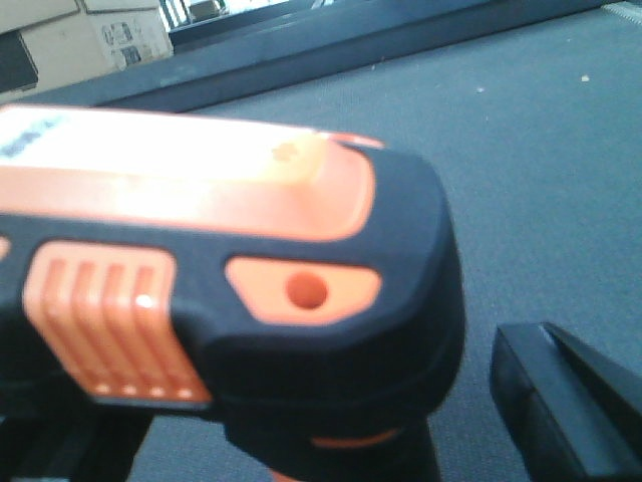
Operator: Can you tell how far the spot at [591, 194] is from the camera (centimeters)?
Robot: about 32.0 centimeters
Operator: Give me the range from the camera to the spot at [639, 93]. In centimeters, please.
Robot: about 41.1 centimeters
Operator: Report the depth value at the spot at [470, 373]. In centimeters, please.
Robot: about 23.4 centimeters
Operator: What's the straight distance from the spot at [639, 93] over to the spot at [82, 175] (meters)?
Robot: about 0.462 meters
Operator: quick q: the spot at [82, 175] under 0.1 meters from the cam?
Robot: yes
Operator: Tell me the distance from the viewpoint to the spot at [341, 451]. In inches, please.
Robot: about 3.2 inches
